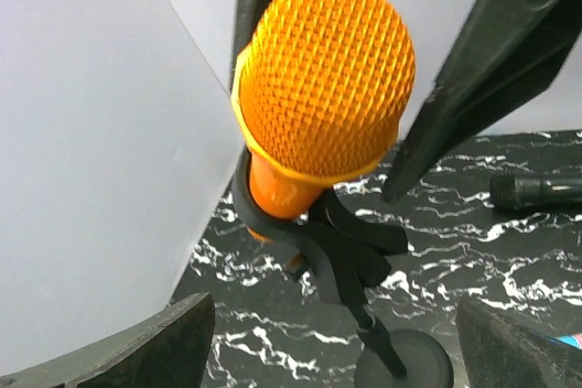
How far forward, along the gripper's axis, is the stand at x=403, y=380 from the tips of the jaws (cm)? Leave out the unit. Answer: 11.6
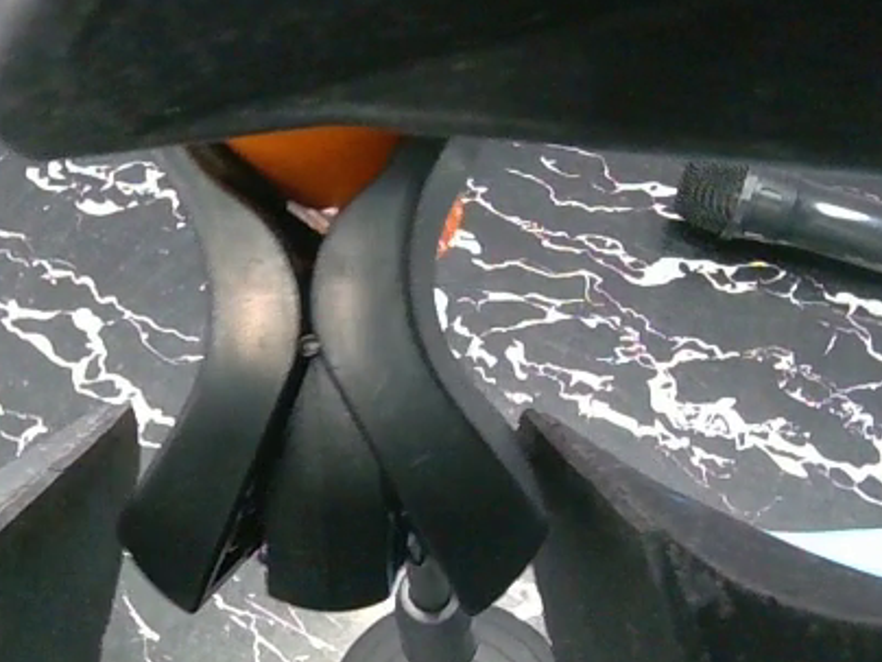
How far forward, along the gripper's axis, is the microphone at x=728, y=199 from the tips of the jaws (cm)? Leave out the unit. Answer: 27.3
